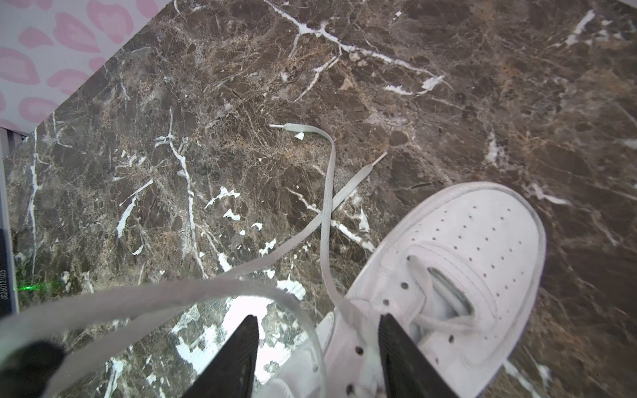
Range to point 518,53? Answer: about 0.209 metres
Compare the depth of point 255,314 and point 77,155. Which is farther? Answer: point 77,155
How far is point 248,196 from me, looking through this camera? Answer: about 0.244 metres
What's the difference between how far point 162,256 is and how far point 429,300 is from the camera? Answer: about 0.139 metres
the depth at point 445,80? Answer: about 0.220 metres
